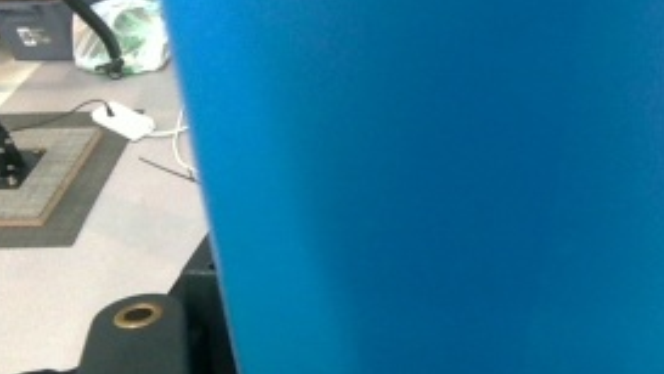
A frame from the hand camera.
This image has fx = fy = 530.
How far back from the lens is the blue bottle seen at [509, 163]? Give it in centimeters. Somewhere near 4.2 cm.
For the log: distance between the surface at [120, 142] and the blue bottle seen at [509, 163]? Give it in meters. 1.787 m or so.
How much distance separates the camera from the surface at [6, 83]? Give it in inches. About 81.2 in from the camera.
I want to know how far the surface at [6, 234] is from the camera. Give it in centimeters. 139.5 cm from the camera.
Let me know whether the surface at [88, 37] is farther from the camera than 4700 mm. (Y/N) N
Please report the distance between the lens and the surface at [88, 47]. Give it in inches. The camera is 81.5 in from the surface at [88, 47].
